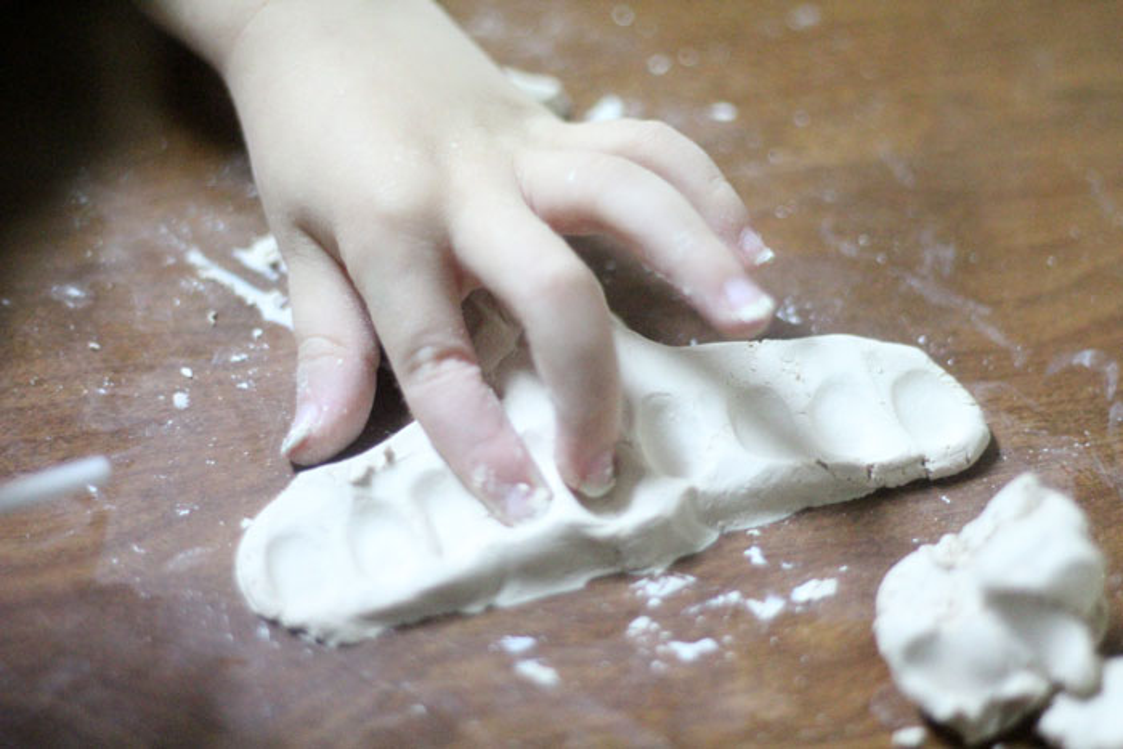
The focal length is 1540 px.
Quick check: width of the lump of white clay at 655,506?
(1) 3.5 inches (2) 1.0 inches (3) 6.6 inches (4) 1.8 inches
(4)
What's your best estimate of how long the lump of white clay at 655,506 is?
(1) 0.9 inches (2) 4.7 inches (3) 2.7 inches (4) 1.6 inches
(2)
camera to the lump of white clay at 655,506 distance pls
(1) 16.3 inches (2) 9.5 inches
(2)
